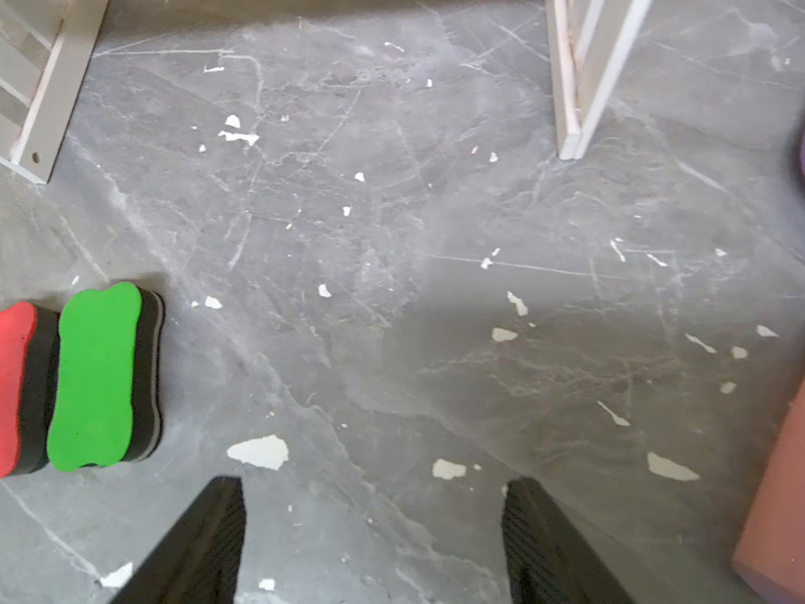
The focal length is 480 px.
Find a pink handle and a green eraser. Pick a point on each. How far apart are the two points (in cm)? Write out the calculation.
Pink handle: pixel (795, 557), depth ≈ 14.3 cm
Green eraser: pixel (107, 418), depth ≈ 19.5 cm
Gap in the image plane ≈ 23.6 cm
Depth gap = 19.5 − 14.3 = 5.2 cm
Straight-line distance = √(gap in the image plane² + depth gap²) = √(23.6² + 5.2²) = 24.2 cm
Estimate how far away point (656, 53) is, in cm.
23.2
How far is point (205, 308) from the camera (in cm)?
22.6
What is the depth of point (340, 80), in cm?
26.0
